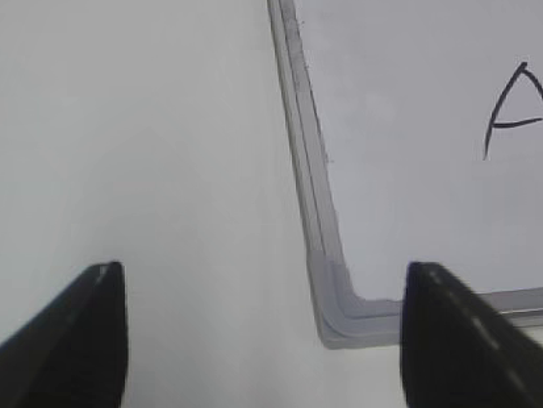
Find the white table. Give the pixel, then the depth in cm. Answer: (57, 83), 45.8 cm
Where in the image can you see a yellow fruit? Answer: No yellow fruit in view, so I can't say.
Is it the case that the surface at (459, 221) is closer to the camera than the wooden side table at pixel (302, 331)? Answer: This photo doesn't show any wooden side table.
